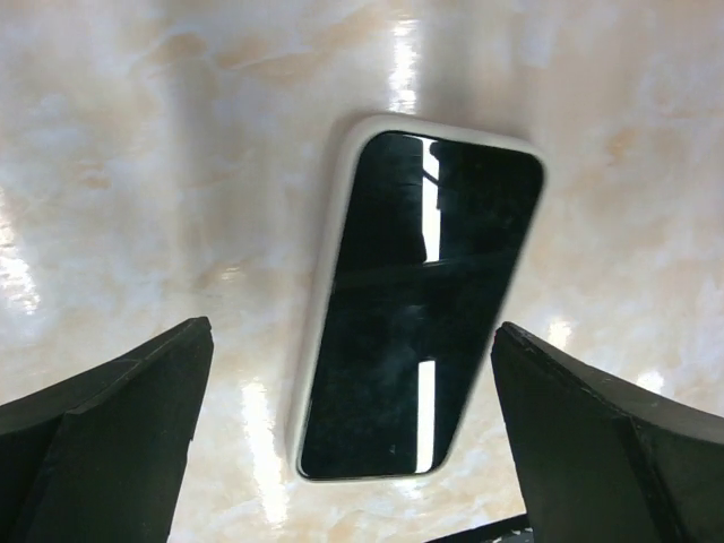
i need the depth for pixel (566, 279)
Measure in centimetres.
21.0
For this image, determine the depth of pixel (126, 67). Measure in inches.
5.1
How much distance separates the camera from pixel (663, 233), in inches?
8.5
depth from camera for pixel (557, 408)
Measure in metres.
0.104
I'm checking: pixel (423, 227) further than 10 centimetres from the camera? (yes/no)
yes
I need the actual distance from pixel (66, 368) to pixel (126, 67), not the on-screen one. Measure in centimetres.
10.2
